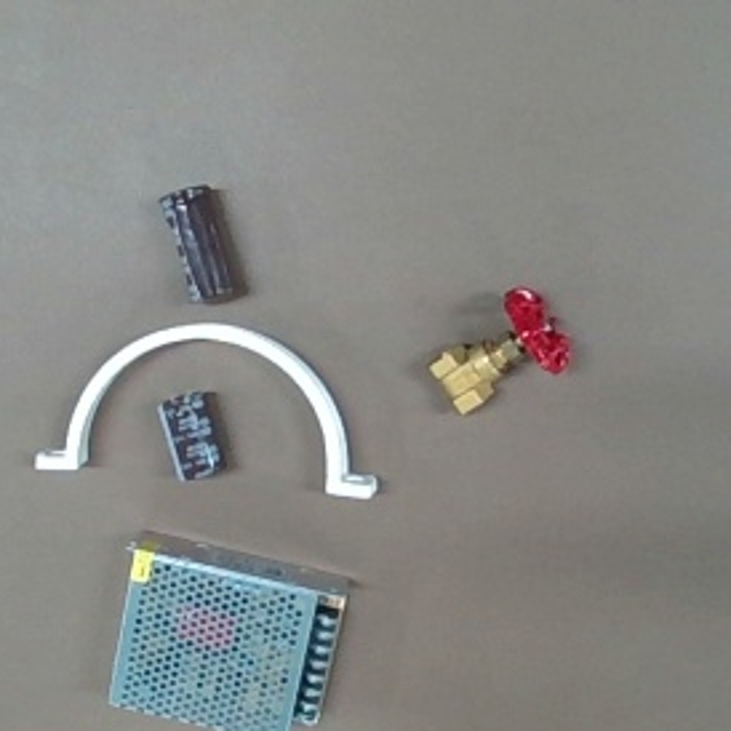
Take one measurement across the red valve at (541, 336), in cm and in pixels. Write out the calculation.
True size ≈ 5.2 cm
Edge pixels: (510, 290), (564, 369)
Size in the image = sqrt((564 - 510)^2 + (369 - 290)^2) = 96 px
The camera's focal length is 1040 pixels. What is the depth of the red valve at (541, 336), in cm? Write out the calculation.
Depth = focal length * true size / size in the image = 1040 * 5.2 / 96 = 56.3 cm
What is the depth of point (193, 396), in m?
0.596
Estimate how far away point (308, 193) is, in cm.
59.1
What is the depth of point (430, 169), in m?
0.583
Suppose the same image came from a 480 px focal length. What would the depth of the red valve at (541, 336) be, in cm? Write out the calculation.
Depth = focal length * true size / size in the image = 480 * 5.2 / 96 = 26.0 cm
